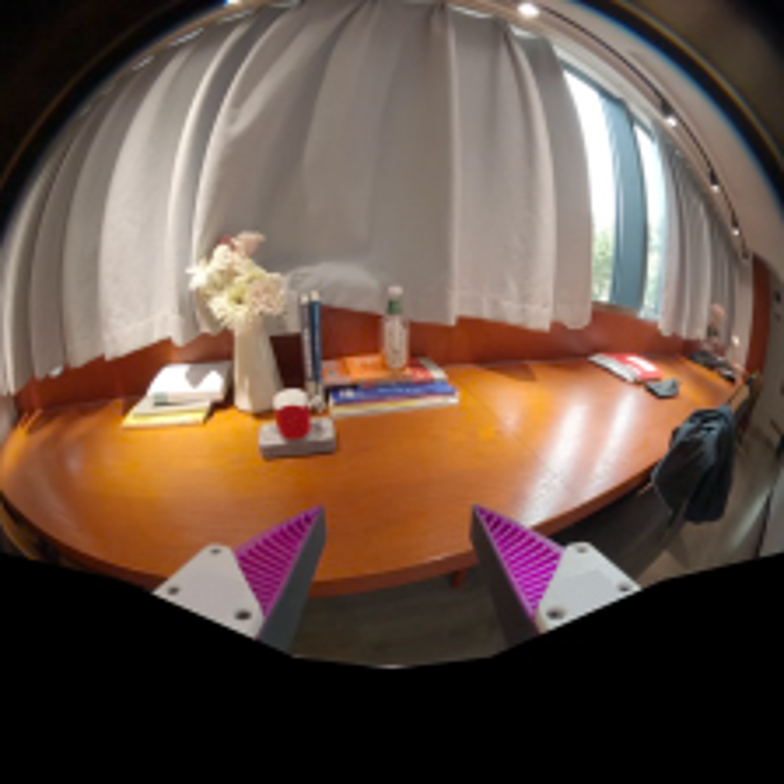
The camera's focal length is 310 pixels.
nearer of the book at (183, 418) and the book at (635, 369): The book at (183, 418).
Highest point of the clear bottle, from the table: 24.1 cm.
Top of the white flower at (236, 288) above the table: 36.9 cm.
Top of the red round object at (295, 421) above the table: 9.1 cm.
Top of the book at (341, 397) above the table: 2.7 cm.
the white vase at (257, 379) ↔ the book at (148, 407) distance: 33.5 cm.
